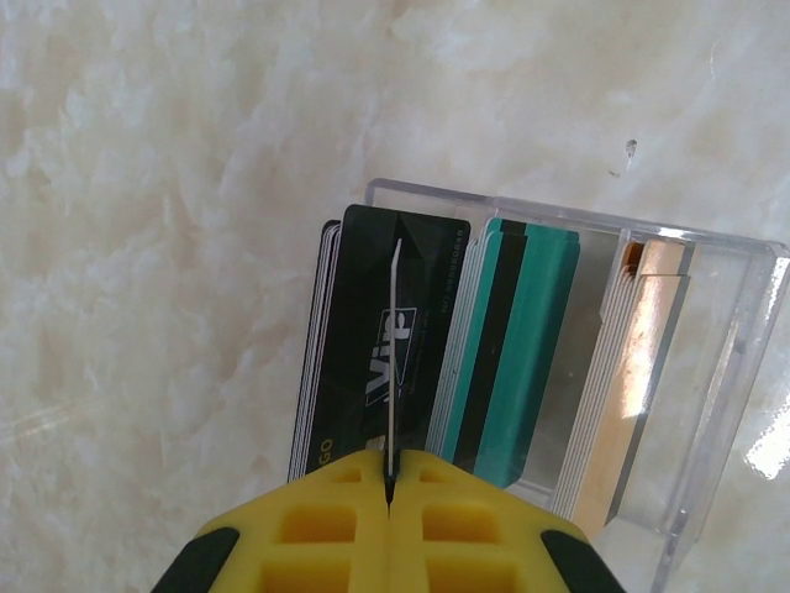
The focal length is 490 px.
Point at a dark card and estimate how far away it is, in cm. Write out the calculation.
Location: (349, 416)
Endpoints: (374, 436), (408, 212)
Apparent size = √((408 - 374)² + (436 - 212)²) = 227 px
Real size ≈ 6.8 cm
Depth = focal length · real size / apparent size = 490 · 6.8 / 227 = 14.7 cm
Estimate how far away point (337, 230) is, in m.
0.120
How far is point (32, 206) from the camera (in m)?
0.288
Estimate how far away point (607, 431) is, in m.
0.135
